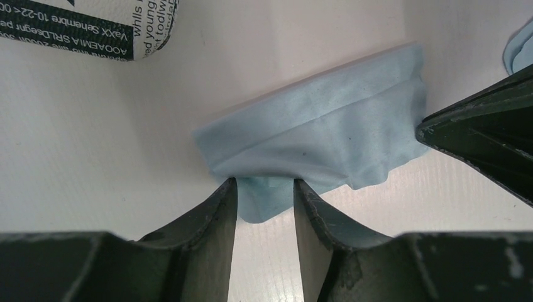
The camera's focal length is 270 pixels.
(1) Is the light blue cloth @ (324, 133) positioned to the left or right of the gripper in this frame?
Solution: right
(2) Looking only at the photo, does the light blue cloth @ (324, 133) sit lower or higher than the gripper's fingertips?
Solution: higher
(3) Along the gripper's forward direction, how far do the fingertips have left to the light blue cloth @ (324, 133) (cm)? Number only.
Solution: 2.4
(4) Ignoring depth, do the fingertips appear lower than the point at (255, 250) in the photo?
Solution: no
